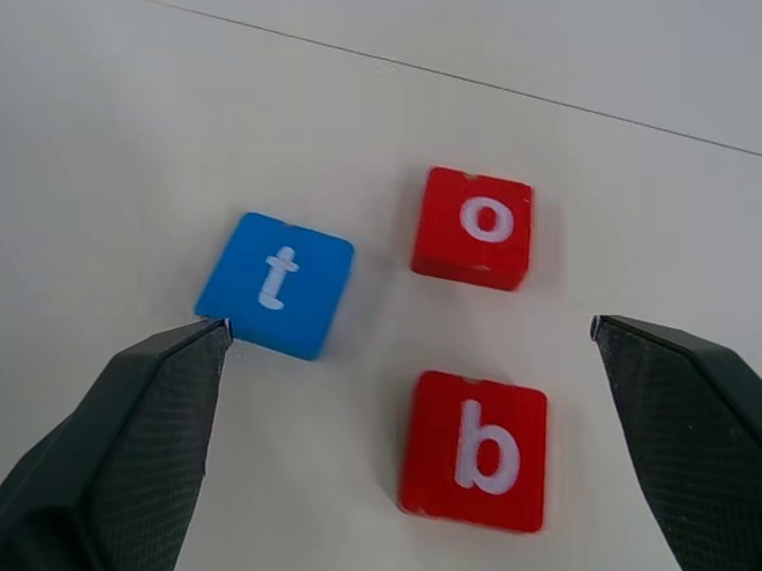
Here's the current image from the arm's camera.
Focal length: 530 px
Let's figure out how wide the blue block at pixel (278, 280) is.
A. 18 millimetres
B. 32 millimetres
B
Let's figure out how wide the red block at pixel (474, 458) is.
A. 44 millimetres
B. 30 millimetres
B
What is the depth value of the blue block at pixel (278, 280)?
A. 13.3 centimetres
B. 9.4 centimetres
A
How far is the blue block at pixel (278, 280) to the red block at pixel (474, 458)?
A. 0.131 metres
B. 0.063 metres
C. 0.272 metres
B
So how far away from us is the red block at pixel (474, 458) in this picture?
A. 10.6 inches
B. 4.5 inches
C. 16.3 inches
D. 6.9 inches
B
